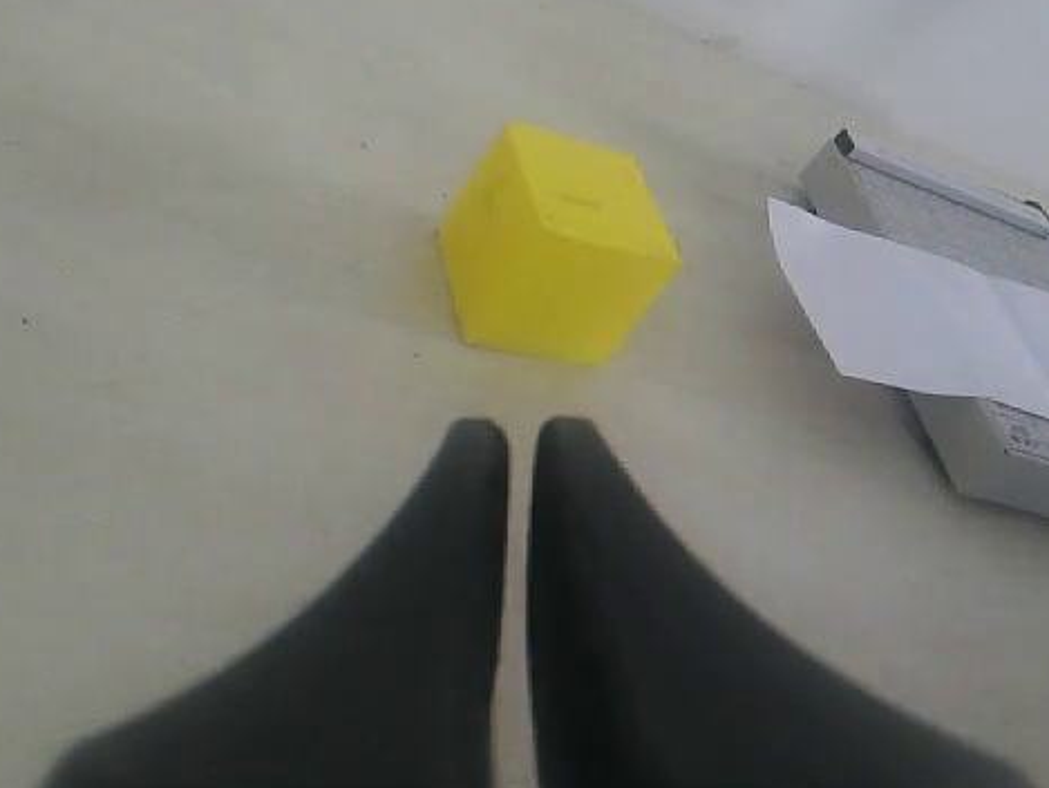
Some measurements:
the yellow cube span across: 88 mm.
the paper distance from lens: 500 mm.
